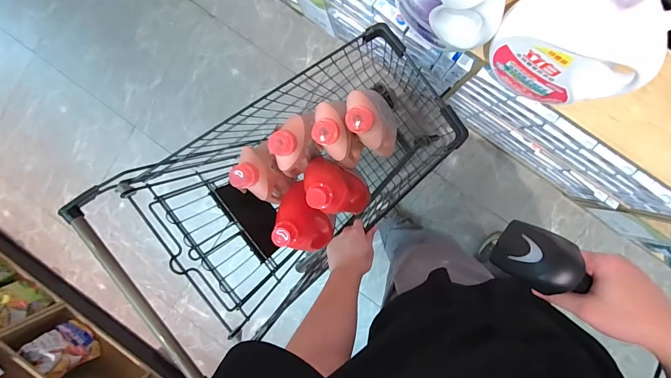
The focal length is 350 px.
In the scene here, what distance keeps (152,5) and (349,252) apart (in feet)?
5.766

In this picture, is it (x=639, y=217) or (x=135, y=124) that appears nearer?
(x=639, y=217)

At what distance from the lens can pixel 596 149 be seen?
0.777 meters

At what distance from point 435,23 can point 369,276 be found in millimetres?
1146

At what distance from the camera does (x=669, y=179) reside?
28.60 inches

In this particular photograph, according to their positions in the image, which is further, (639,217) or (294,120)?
(639,217)

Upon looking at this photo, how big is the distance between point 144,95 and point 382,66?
4.370ft

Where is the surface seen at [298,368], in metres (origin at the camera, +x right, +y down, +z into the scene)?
(-0.038, 0.185, 0.363)

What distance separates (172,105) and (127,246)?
0.776m

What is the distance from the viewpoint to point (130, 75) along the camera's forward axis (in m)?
1.798

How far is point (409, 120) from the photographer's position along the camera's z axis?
1.042 metres

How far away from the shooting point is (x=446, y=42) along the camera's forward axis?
67.0cm

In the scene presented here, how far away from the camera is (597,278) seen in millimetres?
387

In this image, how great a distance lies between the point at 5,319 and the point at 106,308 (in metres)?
0.393

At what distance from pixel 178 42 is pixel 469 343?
184.6 centimetres

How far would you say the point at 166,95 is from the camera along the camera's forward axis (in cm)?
172.3

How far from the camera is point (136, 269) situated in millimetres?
1807

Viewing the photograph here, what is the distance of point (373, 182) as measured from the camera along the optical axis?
1105 millimetres

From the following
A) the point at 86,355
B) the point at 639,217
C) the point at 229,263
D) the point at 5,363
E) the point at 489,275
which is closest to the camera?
the point at 489,275

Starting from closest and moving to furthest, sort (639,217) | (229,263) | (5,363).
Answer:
(229,263) < (639,217) < (5,363)

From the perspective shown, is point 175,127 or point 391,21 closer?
point 391,21

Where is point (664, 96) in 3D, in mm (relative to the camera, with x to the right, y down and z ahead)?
(638, -180, 683)

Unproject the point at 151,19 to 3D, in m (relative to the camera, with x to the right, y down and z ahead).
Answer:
(-0.921, -0.848, 1.766)
